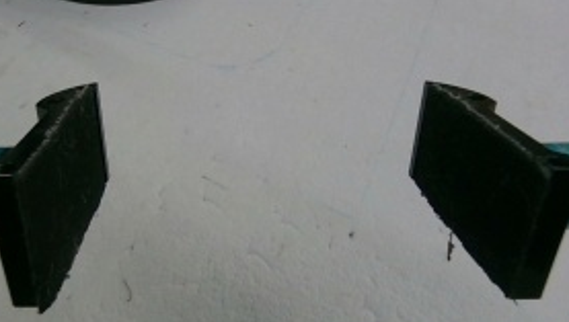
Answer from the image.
1. Depth-wise, point (x=216, y=228) or point (x=512, y=202): which comes first?
point (x=512, y=202)
2. Find the distance between point (x=216, y=228) and point (x=335, y=212). Give it in inches.
2.0 in
3. Please compute the straight-line distance between point (x=177, y=23) and point (x=485, y=279). Give it in inches.
7.8 in
4. what depth is point (x=224, y=48) at
Give it in inches.
9.6 in
5. Distance between point (x=512, y=202) and point (x=173, y=275) please
Give it in inches.
4.6 in
